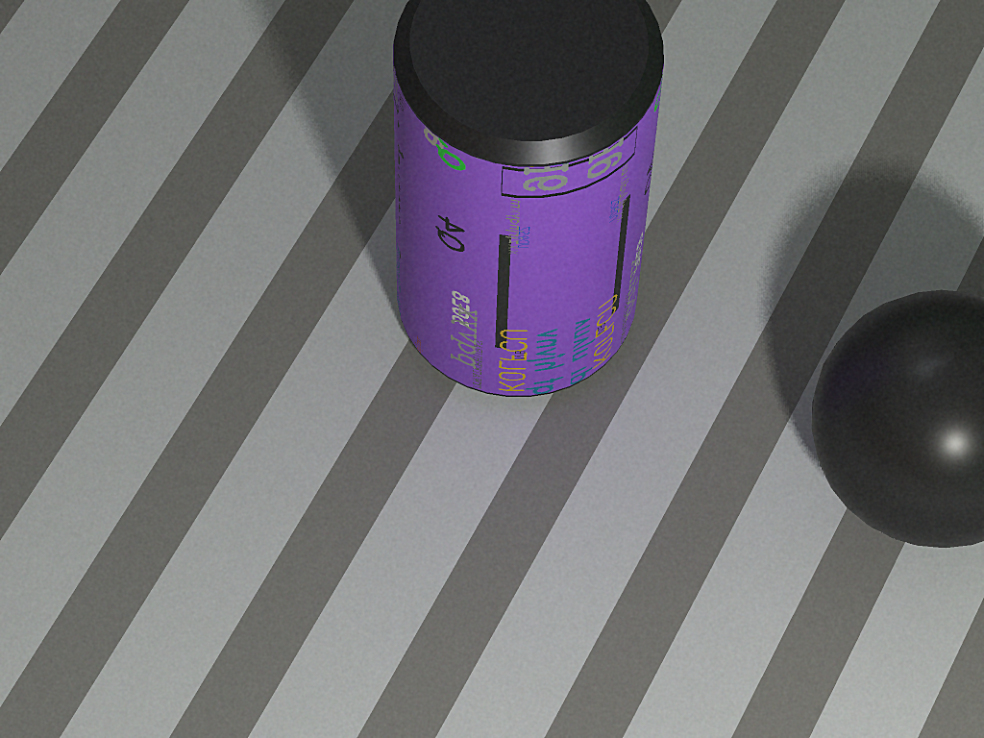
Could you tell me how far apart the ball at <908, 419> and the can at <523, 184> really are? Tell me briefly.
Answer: Around 11.5cm.
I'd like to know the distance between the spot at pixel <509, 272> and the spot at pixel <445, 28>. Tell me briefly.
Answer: They're about 6.7cm apart.
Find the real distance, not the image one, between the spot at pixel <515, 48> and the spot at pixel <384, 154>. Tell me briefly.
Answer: roughly 13.6cm
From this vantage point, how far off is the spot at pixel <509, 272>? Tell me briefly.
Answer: 77.9cm.
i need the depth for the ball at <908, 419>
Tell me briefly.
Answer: Looks like 77.0cm.
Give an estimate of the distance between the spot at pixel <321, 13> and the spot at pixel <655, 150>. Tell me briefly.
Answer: ~10.7cm
